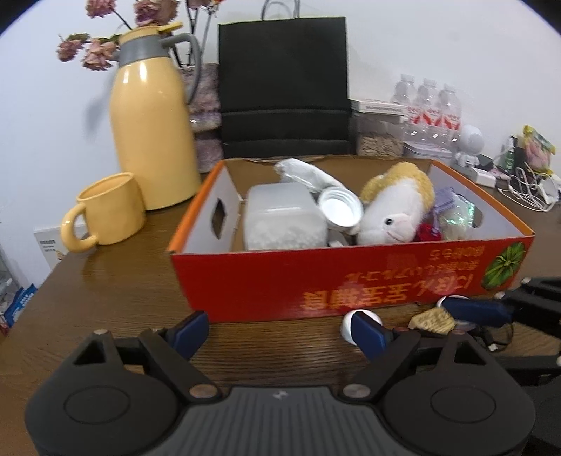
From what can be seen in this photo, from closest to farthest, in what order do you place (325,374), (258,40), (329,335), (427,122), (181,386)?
(181,386), (325,374), (329,335), (258,40), (427,122)

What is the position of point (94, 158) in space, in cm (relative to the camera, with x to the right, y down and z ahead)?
(-56.4, -28.5, 60.1)

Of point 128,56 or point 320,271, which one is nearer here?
point 320,271

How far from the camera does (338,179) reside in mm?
364

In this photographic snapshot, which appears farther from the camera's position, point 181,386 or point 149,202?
point 149,202

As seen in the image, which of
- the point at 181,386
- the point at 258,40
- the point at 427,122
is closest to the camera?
the point at 181,386

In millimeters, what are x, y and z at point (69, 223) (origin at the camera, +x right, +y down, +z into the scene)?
(-273, -38, 252)

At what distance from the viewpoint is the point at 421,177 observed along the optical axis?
9.19 inches

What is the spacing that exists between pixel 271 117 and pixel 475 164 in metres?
0.553

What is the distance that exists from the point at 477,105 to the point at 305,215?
70.5 cm

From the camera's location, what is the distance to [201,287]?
17.6cm

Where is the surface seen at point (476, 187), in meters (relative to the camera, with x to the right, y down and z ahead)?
(0.248, -0.083, 0.254)

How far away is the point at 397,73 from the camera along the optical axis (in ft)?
1.549

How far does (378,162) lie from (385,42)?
391 mm

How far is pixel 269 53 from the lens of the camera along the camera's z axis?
38.9 cm

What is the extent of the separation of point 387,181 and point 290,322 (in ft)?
0.553

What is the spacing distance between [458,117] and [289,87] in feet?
1.399

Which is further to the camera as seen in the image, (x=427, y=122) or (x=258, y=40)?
(x=427, y=122)

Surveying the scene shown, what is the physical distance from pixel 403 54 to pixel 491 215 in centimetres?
48.7

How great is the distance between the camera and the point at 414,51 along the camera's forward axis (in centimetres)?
42.9

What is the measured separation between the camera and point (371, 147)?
478mm

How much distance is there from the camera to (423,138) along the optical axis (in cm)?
51.3

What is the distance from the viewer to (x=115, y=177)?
342mm
